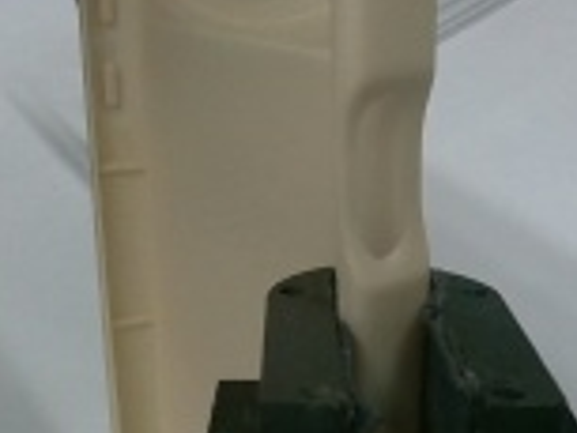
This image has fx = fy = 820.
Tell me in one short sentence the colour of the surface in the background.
The background surface is pale grey.

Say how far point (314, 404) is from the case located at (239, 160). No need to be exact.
approx. 4 centimetres

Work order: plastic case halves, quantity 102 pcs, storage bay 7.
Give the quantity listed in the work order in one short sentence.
The quantity listed is 102 pcs.

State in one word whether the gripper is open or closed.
Closed

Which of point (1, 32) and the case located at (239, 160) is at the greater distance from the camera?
point (1, 32)

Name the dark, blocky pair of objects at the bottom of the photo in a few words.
The gripper's fingers

